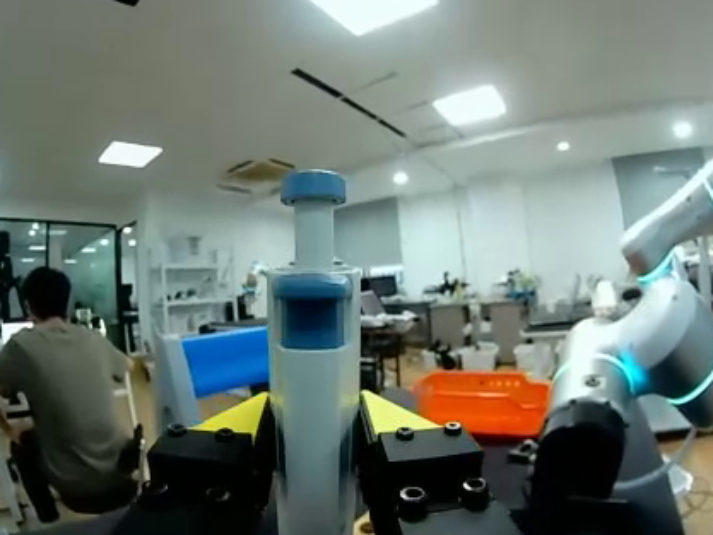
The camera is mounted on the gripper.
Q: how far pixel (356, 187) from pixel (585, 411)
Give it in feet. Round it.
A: 17
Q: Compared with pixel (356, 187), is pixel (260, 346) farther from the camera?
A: No.
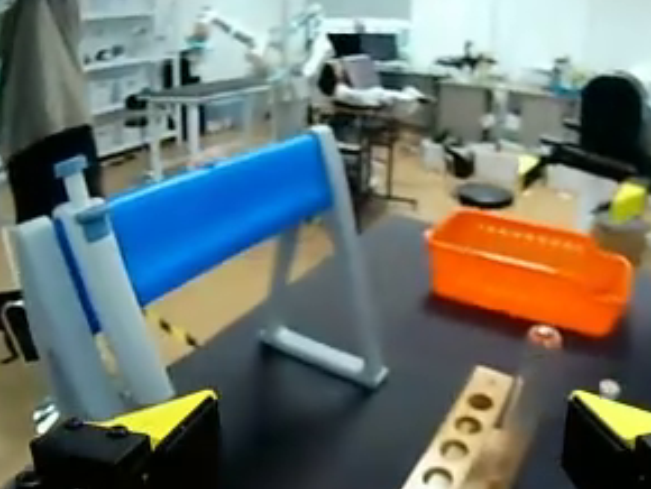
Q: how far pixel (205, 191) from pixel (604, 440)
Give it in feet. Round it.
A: 1
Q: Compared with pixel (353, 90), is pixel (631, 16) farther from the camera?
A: Yes.
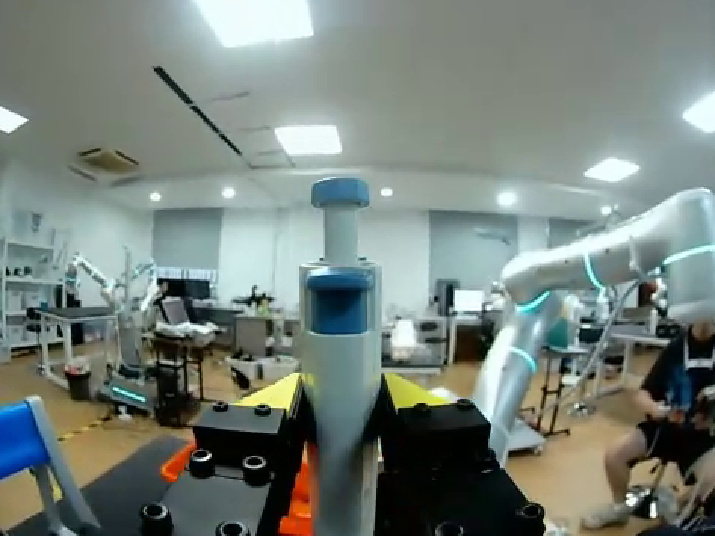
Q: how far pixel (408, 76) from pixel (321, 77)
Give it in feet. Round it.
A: 2
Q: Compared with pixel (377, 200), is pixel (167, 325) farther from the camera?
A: No.
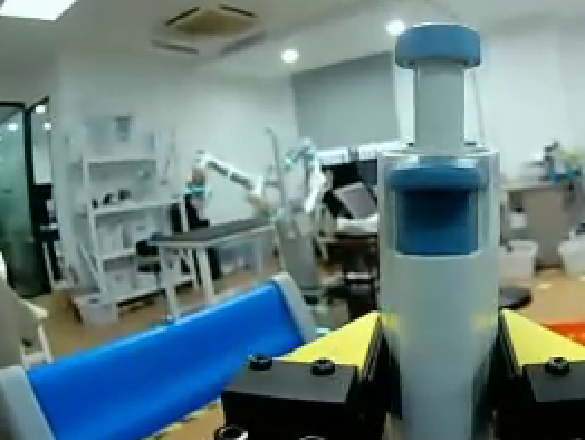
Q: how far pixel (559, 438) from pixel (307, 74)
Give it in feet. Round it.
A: 22
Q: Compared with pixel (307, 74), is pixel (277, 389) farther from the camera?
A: No.
